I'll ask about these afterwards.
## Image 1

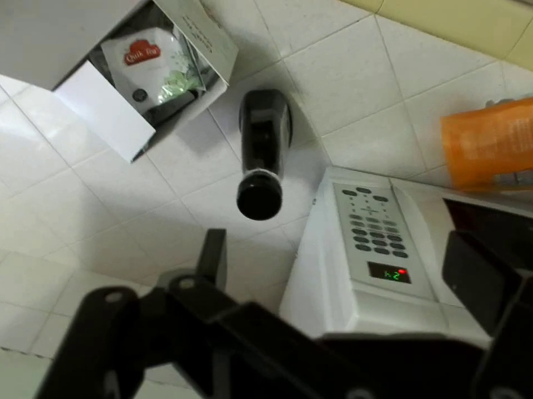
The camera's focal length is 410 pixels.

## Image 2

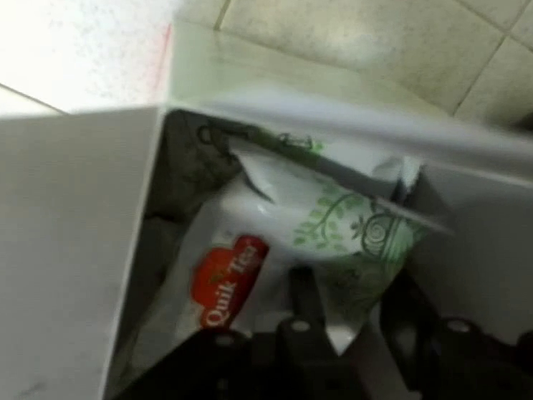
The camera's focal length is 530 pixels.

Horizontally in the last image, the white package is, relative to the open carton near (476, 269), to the left.
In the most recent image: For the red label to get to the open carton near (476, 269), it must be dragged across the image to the right.
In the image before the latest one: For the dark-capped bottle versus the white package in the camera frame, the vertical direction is down.
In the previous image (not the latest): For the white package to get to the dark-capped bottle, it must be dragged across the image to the right.
